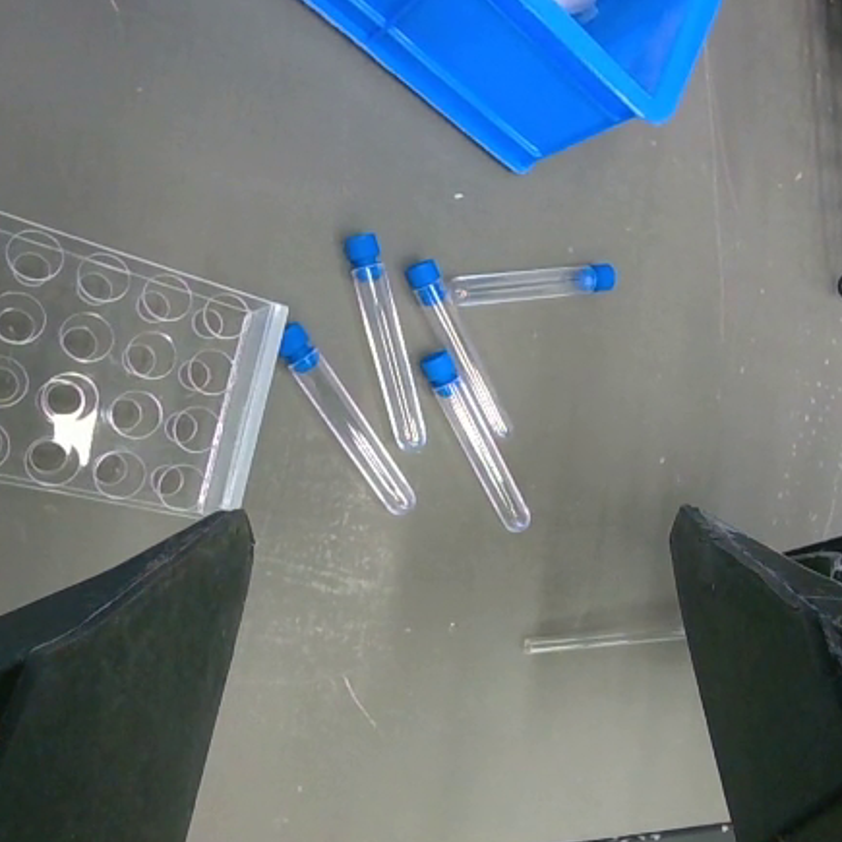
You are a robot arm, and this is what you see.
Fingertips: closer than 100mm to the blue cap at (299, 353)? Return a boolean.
False

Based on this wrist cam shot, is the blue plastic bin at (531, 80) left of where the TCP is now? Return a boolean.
False

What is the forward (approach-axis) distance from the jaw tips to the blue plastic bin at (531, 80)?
19.8cm.

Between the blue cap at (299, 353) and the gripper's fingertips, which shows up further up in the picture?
The blue cap at (299, 353).

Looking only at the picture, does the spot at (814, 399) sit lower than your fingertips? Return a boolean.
False.

